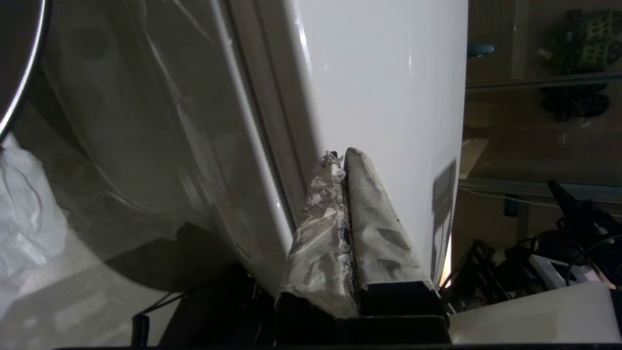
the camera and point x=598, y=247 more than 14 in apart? yes
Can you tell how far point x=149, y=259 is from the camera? roughly 23.1 in
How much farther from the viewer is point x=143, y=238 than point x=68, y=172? roughly 3.2 in
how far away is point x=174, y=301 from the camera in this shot roughly 24.1 in
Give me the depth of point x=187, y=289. roughly 24.9 in
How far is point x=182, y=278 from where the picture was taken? roughly 24.8 in
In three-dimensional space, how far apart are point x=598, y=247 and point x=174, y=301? roughly 32.3 in
